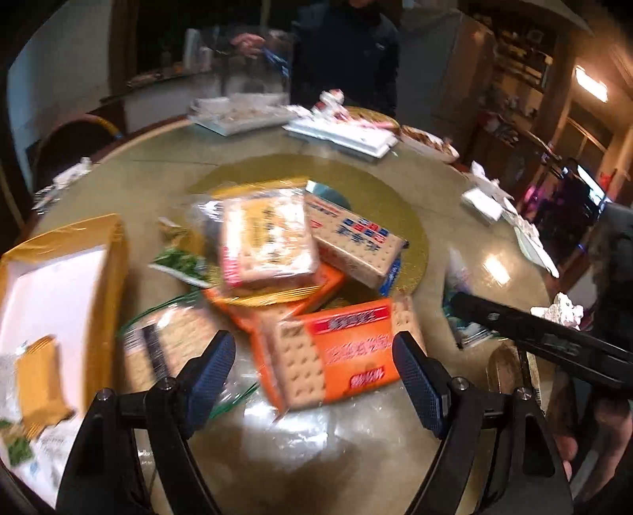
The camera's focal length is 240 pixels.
**Question:** Estimate the distance between the camera and the spot at pixel x=470, y=370. [cm] Leave out the unit.
**Answer:** 20.0

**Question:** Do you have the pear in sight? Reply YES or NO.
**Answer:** NO

